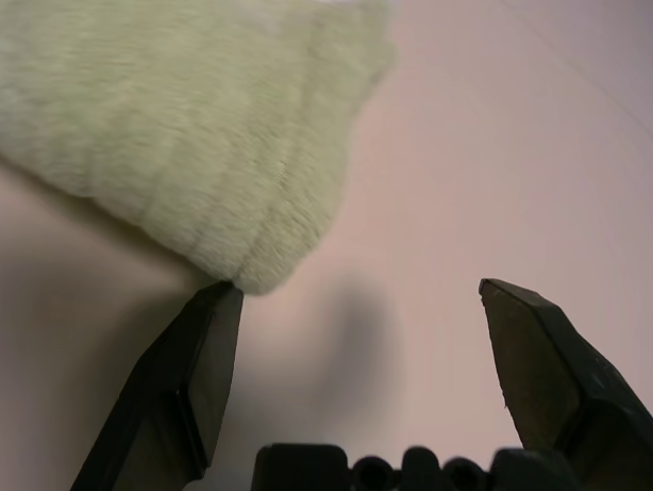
Comparing pixel (247, 313) with pixel (105, 254), the nearer to the camera is pixel (105, 254).
Comparing pixel (126, 470) with pixel (200, 180), the nearer to the camera is pixel (126, 470).
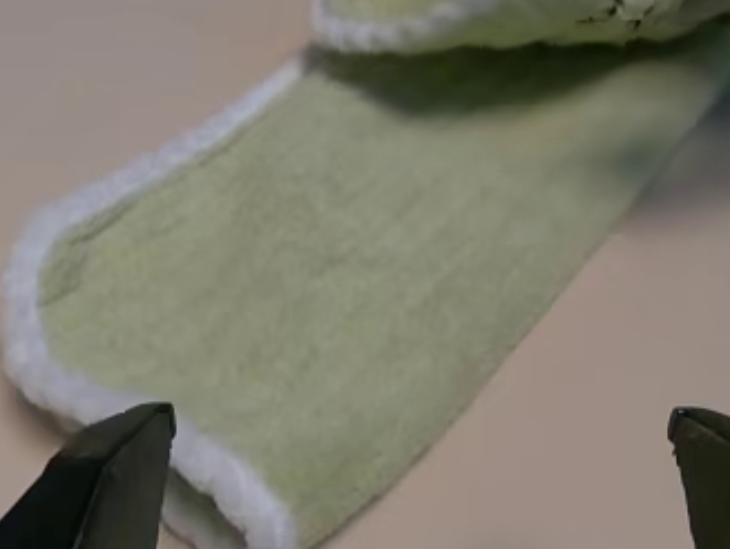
Comparing pixel (414, 32) with pixel (148, 41), the nearer to the camera is pixel (414, 32).
Comparing pixel (181, 275) with pixel (5, 74), the nearer to the camera is pixel (181, 275).
